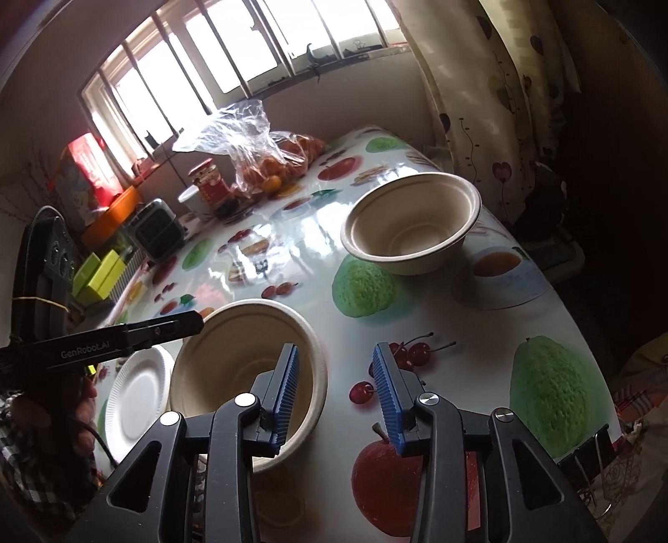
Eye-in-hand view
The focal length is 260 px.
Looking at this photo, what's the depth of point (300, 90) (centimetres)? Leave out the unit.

55.6

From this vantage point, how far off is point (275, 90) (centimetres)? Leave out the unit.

55.8

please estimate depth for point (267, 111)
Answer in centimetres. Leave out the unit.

59.2

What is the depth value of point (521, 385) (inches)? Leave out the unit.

5.1

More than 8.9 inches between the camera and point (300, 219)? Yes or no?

Yes.

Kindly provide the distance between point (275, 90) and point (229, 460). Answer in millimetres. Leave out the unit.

788

